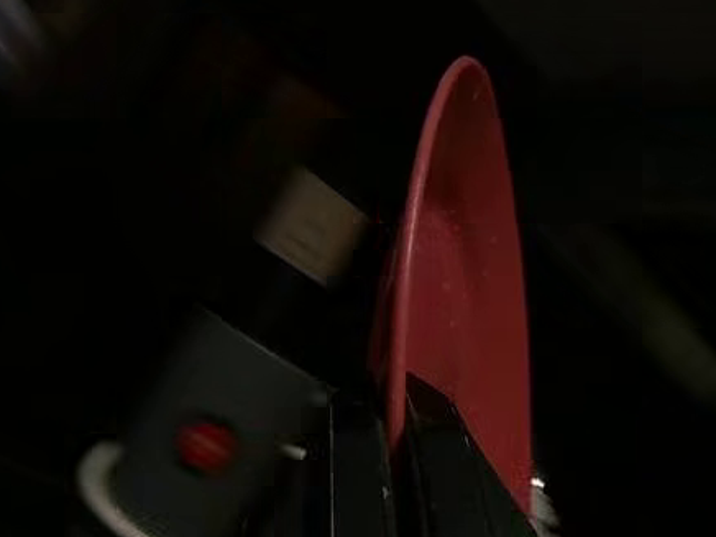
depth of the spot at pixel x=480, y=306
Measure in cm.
About 23.7cm.
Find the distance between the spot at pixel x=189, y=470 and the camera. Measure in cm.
About 45.9cm.
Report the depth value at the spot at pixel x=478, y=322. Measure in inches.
About 9.3in.
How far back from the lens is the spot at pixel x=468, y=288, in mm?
About 235mm.
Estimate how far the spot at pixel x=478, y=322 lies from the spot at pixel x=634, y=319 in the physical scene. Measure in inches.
About 33.1in.
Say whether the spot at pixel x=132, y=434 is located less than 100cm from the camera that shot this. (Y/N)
Y.
